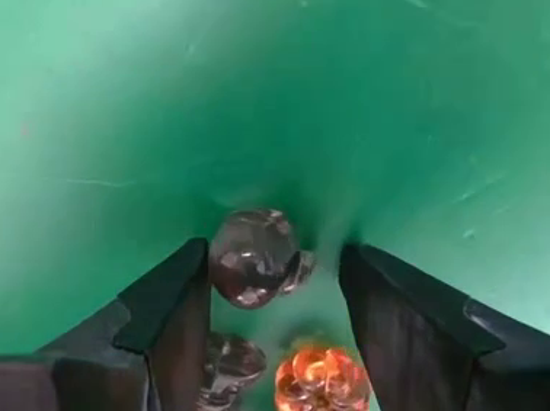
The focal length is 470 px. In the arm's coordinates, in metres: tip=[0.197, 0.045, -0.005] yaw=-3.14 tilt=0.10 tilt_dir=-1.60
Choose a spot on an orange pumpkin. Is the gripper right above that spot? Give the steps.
Orange pumpkin: at (320, 385)
Going straight down, the gripper lands at: (277, 262)
Gap right in the image ≈ 0.011 m
Gap up in the image ≈ -0.030 m
Image right, in the arm's axes = (cos(yaw), sin(yaw)) = (cos(-3.14), sin(-3.14)) = (-1.000, -0.002)
Image up, in the arm's axes = (-sin(yaw), cos(yaw)) = (0.002, -1.000)
Move = gap right · image right + gap up · image up = 0.011 · (-1.000, -0.002) + (-0.030) · (0.002, -1.000) = (-0.011, 0.030) m
Goal = tip + move = (0.197, 0.045) + (-0.011, 0.030) = (0.186, 0.075) m
Distance to move = √((-0.011)² + 0.030²) = 0.032 m
Lined up (within 0.02 m)? 0.032 ≥ 0.02, so no
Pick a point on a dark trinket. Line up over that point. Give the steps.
Dark trinket: at (255, 259)
Going straight down, the gripper lands at: (277, 262)
Gap right in the image ≈ -0.006 m
Gap up in the image ≈ 0.007 m
Image right, in the arm's axes = (cos(yaw), sin(yaw)) = (cos(-3.14), sin(-3.14)) = (-1.000, -0.002)
Image up, in the arm's axes = (-sin(yaw), cos(yaw)) = (0.002, -1.000)
Move = gap right · image right + gap up · image up = -0.006 · (-1.000, -0.002) + 0.007 · (0.002, -1.000) = (0.006, -0.007) m
Goal = tip + move = (0.197, 0.045) + (0.006, -0.007) = (0.203, 0.038) m
Distance to move = √(0.006² + (-0.007)²) = 0.009 m
Lined up before moving (within 0.02 m)? 0.009 < 0.02, so yes
